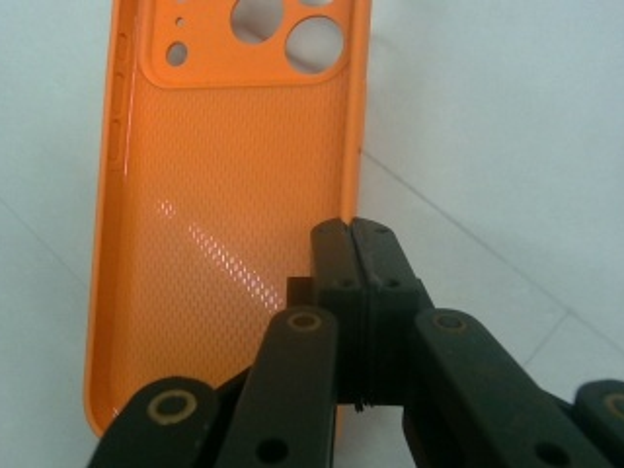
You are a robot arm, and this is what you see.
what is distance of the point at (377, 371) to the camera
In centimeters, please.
7.6 cm.
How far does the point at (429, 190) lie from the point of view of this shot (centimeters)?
13.2 cm.
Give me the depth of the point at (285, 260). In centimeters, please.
10.6 cm.
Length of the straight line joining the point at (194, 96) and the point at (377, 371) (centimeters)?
8.5 cm.
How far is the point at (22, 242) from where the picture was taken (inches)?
5.8 in.
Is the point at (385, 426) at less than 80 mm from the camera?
No.
